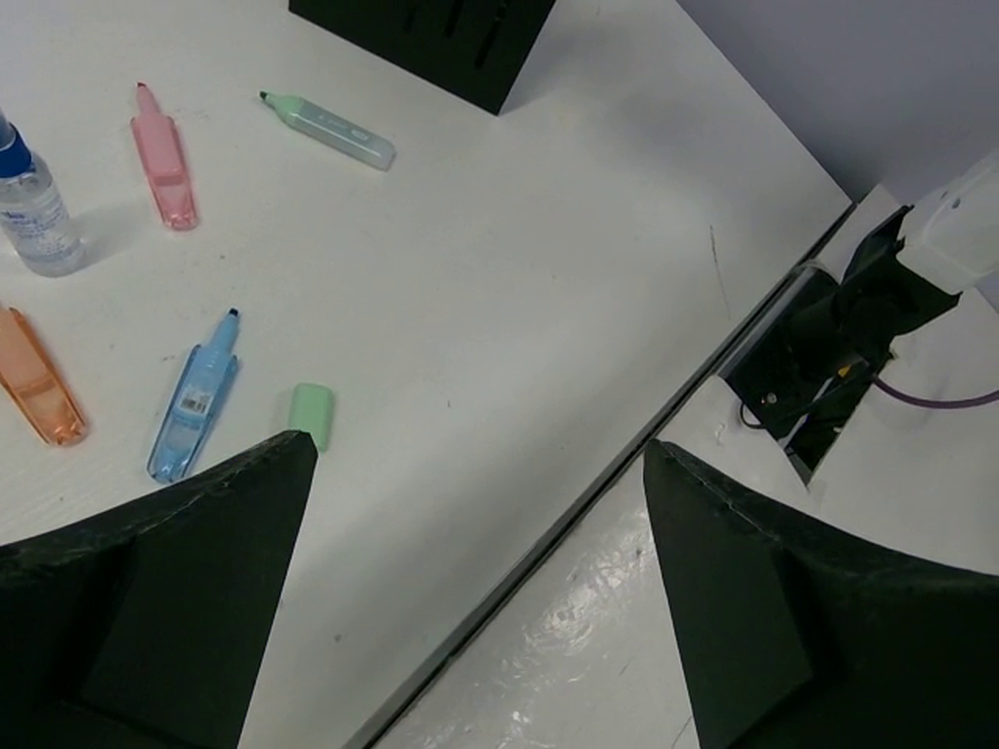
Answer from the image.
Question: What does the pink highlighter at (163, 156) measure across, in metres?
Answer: 0.026 m.

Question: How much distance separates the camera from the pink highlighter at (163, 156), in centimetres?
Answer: 39.7 cm.

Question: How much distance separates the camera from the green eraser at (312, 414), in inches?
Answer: 14.7 in.

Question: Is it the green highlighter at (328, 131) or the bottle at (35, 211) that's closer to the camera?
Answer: The bottle.

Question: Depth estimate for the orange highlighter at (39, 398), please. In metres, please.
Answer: 0.326 m.

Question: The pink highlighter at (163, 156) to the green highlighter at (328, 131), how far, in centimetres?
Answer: 11.5 cm.

